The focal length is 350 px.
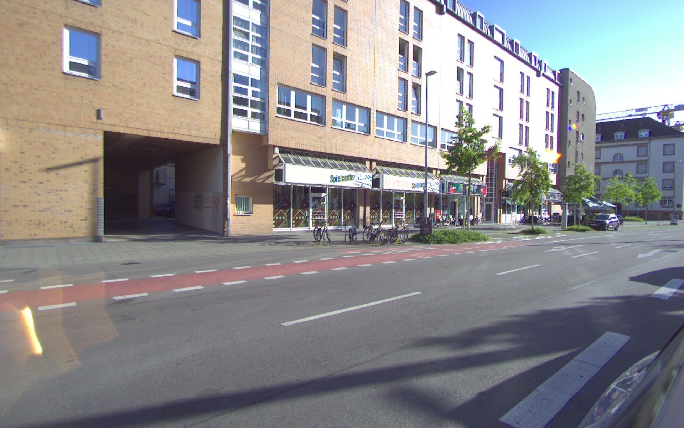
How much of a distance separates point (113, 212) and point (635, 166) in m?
86.6

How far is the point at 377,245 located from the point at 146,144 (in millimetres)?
12847

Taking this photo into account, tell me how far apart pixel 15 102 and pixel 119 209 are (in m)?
15.0

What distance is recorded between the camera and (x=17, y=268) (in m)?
9.03

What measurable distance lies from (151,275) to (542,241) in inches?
743

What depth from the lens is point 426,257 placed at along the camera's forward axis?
38.2ft

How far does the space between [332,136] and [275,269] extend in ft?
45.0

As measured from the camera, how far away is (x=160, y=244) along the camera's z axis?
45.3ft

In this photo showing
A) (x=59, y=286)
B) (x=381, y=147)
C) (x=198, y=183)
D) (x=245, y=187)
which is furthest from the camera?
(x=381, y=147)

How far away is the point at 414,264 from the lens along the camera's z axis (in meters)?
10.3

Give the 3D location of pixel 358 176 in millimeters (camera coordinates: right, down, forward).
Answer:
(1372, -2077, 22455)

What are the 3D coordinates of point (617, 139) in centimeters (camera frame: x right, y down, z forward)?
(5613, -1344, 7080)

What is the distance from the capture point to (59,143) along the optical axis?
13231 mm

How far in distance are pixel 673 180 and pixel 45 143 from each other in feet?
296

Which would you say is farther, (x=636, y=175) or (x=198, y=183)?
(x=636, y=175)

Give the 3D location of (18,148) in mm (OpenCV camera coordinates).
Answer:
(-11263, -2087, 12496)

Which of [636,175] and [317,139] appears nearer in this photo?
[317,139]

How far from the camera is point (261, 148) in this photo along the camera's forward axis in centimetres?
1933

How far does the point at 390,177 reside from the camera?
2440cm

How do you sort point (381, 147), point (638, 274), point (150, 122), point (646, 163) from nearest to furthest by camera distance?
point (638, 274) → point (150, 122) → point (381, 147) → point (646, 163)

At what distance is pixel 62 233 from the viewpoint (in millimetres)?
13334

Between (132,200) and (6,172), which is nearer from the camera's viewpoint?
(6,172)

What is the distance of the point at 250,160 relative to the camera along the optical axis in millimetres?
18929
